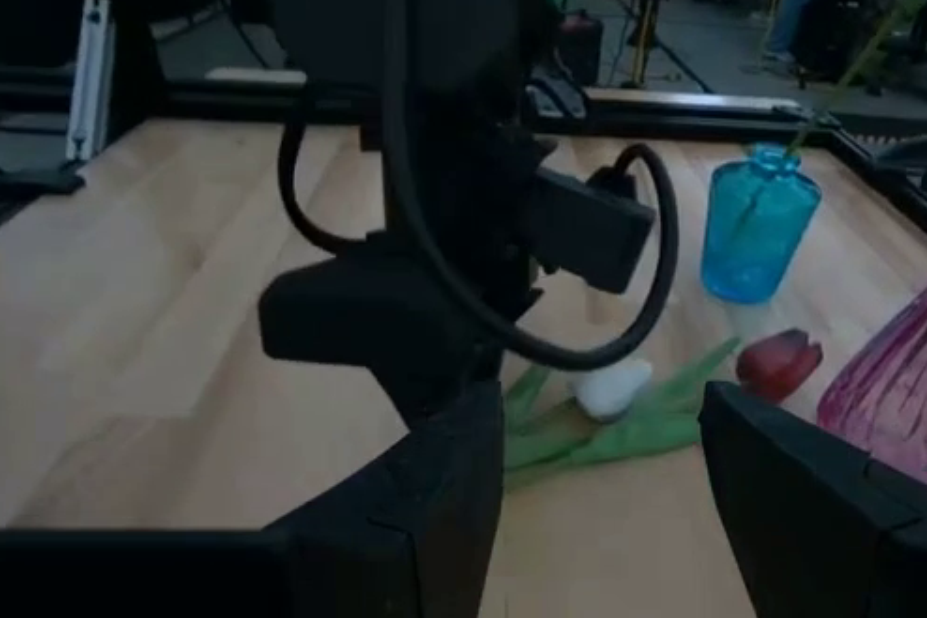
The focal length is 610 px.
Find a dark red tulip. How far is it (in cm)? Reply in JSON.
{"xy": [777, 363], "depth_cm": 32.1}
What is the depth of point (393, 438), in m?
0.29
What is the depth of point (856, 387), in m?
0.28
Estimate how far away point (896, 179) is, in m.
0.58
